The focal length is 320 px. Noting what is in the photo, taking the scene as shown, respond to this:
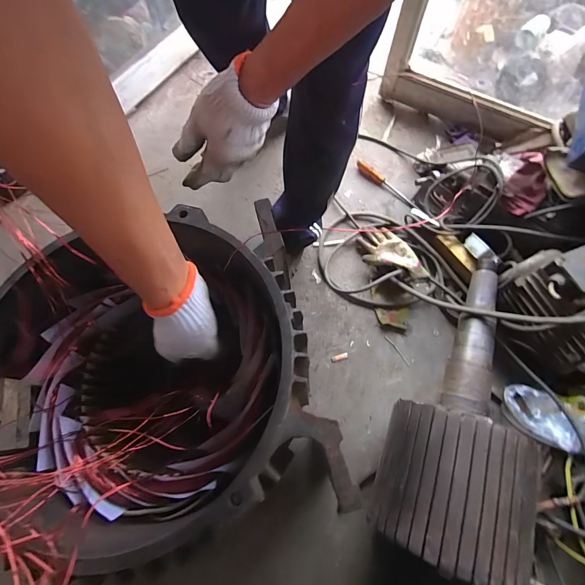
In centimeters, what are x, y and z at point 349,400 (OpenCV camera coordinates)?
(12.9, 24.6, 73.0)

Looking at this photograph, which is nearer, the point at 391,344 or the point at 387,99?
the point at 391,344

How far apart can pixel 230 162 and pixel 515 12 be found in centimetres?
91.7

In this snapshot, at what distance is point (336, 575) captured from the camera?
0.610 meters

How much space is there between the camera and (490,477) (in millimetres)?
466

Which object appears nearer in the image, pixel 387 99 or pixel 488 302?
pixel 488 302

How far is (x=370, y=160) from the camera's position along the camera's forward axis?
3.251ft

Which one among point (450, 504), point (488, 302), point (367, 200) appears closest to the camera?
point (450, 504)

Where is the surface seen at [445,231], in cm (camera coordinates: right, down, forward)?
(39.9, -15.8, 83.5)

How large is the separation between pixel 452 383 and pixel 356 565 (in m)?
0.384

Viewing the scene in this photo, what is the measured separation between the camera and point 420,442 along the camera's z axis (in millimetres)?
519

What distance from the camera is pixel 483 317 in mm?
658

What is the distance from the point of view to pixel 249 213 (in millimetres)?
928

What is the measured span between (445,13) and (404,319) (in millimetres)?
1252

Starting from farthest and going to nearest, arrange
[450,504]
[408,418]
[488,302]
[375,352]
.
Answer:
[375,352] > [488,302] > [408,418] > [450,504]

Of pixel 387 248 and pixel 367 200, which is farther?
pixel 367 200

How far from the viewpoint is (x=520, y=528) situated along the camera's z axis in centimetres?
45.2

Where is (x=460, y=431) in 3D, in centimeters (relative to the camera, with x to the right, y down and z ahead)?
(26.1, 21.6, 49.8)

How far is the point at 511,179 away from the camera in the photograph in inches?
29.14

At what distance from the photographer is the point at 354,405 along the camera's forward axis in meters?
0.724

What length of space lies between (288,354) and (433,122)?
3.517 feet

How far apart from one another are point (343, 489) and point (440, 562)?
0.802 ft

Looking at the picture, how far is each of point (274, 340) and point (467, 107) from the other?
1.063 m
